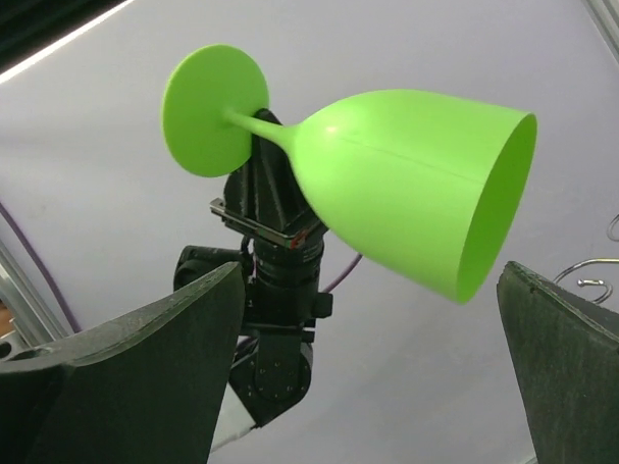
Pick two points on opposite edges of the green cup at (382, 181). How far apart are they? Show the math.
Real size ≈ 18.5 cm
Opposite edges: (165, 132), (514, 212)
Size in the image = √((514 − 165)² + (212 − 132)²) = 358 px
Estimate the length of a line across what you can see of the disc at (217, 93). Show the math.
Real size ≈ 7.3 cm
Opposite edges: (190, 171), (234, 48)
Size in the image = √((234 − 190)² + (171 − 48)²) = 131 px
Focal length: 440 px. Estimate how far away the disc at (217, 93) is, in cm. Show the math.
Depth = focal length × real size ÷ size in the image = 440 × 7.3 ÷ 131 = 24.5 cm
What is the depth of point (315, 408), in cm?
71.0
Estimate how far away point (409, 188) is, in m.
0.17
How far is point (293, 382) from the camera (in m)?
0.37
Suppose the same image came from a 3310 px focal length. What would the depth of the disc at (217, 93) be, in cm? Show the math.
Depth = focal length × real size ÷ size in the image = 3310 × 7.3 ÷ 131 = 184.5 cm
